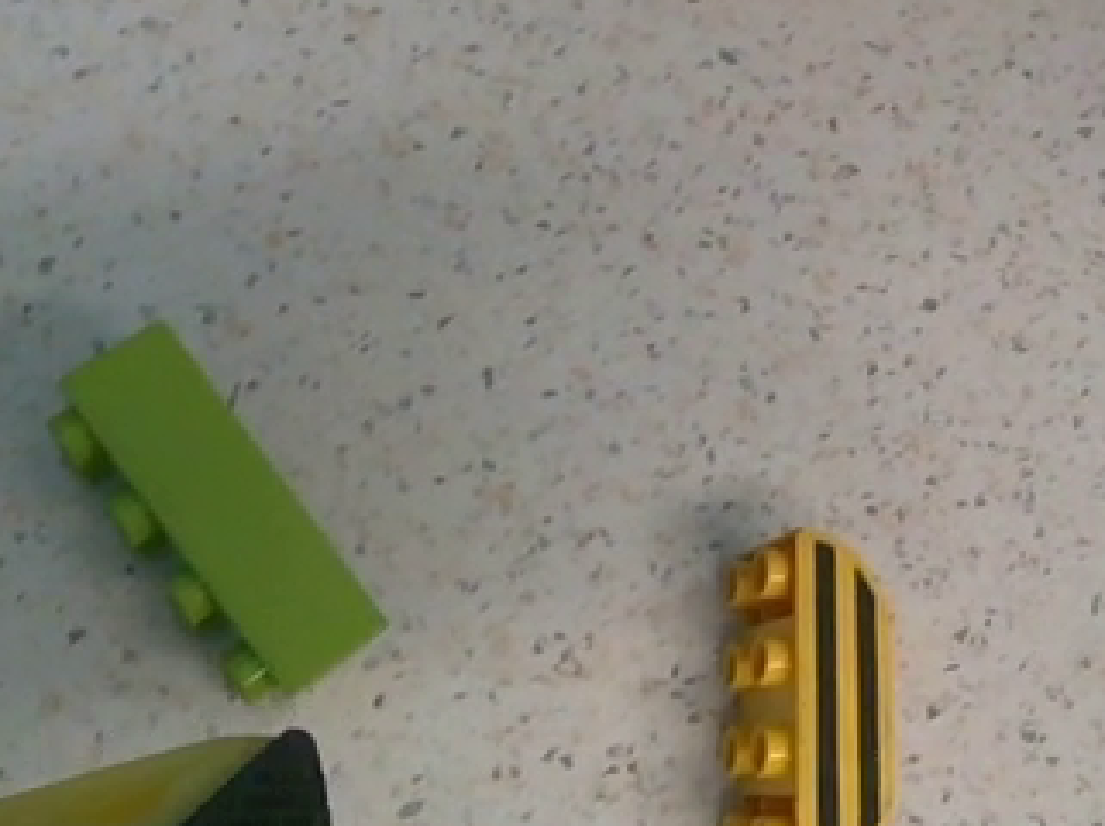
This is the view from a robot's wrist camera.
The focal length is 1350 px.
<question>To drag the striped yellow brick at (810, 707) across to the green brick at (215, 511), does it go up or down in the image?</question>
<answer>up</answer>
<question>To place the striped yellow brick at (810, 707) at the green brick at (215, 511), which direction across the image would it travel, left or right?</question>
<answer>left</answer>
